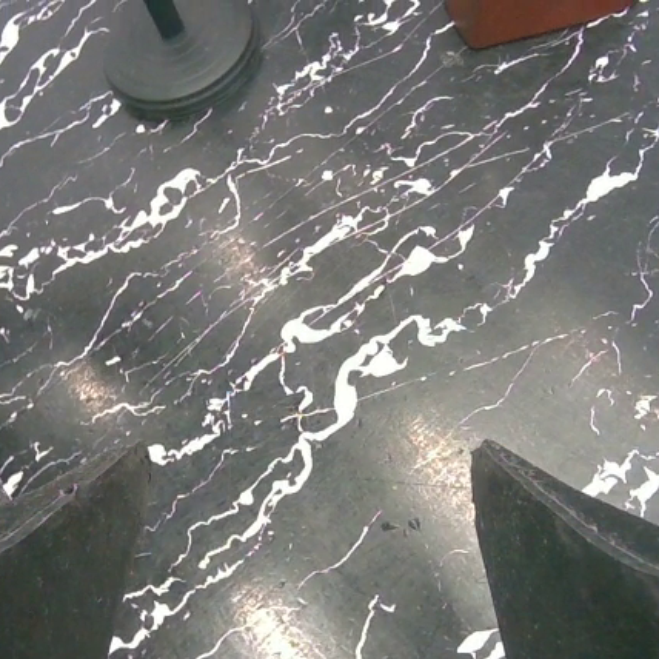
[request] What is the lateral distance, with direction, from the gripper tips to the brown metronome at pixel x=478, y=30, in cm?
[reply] right: 10
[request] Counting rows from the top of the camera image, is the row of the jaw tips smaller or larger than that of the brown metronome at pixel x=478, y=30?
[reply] larger
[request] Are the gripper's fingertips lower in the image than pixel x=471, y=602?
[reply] no
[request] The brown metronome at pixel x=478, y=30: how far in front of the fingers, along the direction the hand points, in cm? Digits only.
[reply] 31
